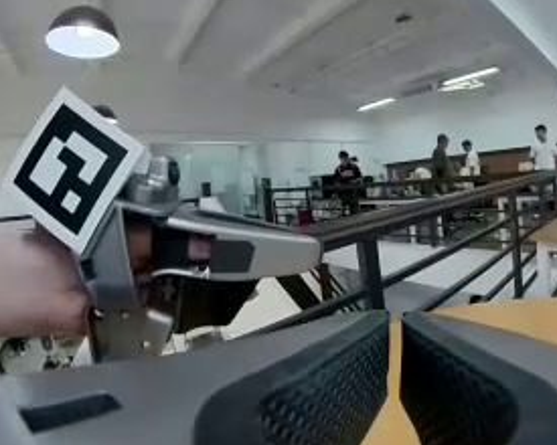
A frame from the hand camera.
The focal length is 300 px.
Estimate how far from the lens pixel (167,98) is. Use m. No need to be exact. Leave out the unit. 6.31
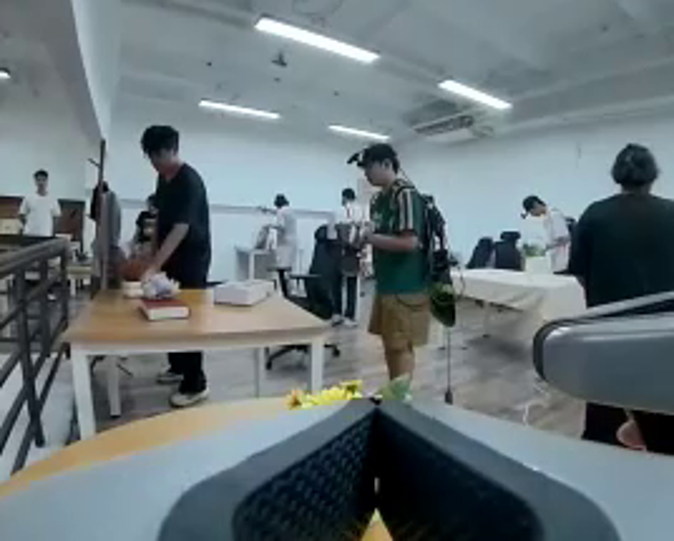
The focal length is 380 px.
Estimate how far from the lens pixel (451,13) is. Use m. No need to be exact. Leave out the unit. 3.58
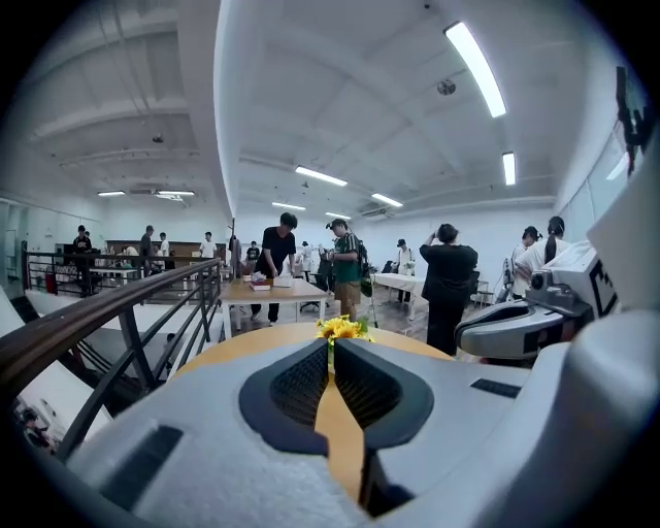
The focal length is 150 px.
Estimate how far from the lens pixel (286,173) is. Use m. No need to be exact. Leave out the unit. 4.20
